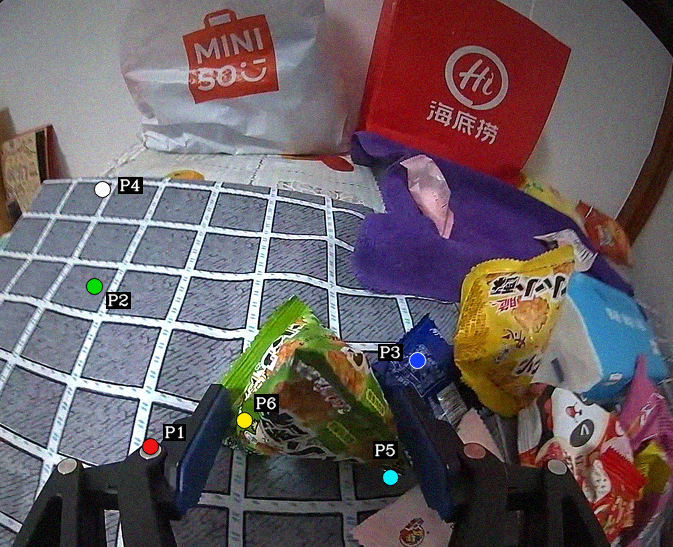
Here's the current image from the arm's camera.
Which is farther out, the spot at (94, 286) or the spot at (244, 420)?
The spot at (94, 286)
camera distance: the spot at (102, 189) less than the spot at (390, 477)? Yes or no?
No
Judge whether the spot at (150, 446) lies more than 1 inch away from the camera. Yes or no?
Yes
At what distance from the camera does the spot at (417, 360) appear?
Roughly 5.2 inches
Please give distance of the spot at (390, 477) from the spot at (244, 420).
Roughly 2.6 inches
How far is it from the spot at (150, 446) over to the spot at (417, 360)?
Roughly 4.4 inches
